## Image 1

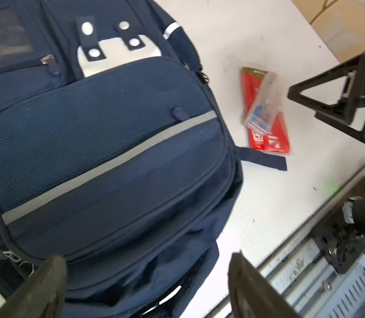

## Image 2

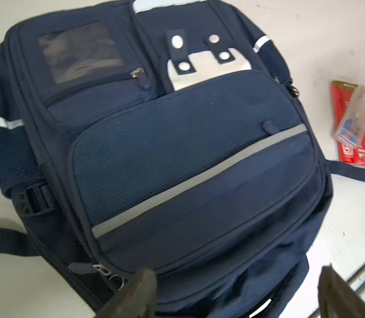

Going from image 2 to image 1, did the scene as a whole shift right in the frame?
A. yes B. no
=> B. no
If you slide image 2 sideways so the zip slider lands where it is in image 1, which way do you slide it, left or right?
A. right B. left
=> B. left
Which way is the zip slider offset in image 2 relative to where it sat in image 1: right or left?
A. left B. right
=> B. right
